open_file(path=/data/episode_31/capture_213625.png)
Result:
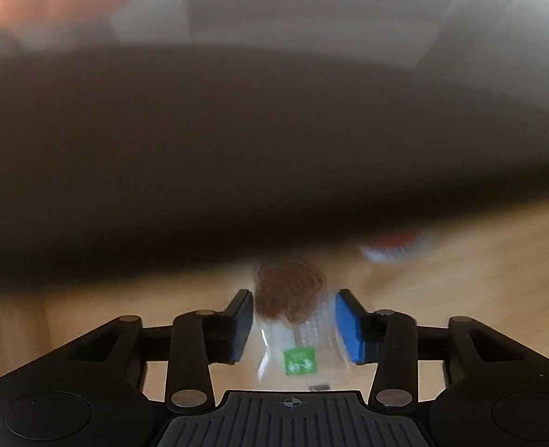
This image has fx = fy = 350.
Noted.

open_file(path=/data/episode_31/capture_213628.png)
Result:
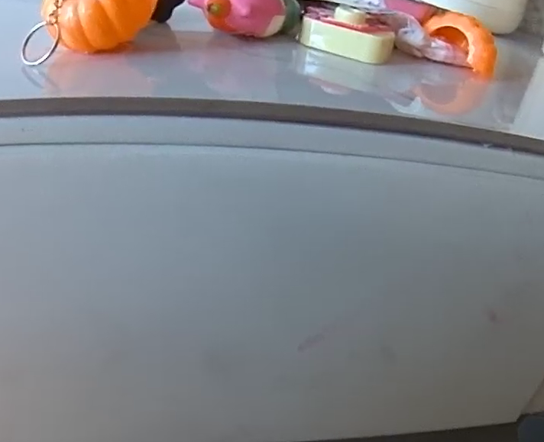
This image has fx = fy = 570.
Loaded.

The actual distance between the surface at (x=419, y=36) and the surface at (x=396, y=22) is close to 2 cm.
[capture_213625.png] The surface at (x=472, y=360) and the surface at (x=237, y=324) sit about 7 cm from each other.
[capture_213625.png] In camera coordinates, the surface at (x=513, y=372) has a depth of 6 cm.
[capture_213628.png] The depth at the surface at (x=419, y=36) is 36 cm.
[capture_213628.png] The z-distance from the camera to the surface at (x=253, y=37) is 35 cm.
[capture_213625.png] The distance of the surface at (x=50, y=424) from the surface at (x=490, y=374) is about 9 cm.
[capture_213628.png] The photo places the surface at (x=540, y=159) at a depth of 29 cm.
